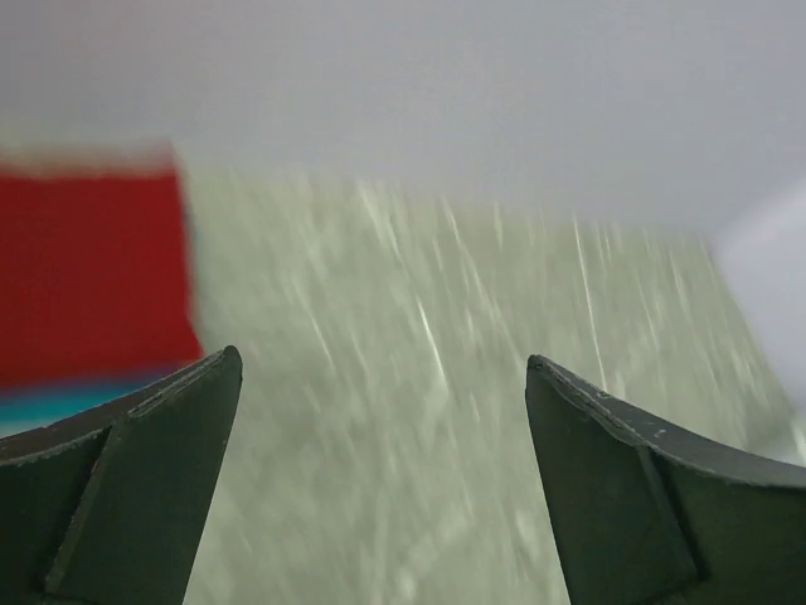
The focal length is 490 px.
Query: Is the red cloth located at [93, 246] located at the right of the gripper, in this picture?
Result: No.
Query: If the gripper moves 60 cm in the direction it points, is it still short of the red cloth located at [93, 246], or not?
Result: No.
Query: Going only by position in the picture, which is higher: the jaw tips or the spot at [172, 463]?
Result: The jaw tips.
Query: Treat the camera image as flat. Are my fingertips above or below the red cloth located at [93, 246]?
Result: Below.
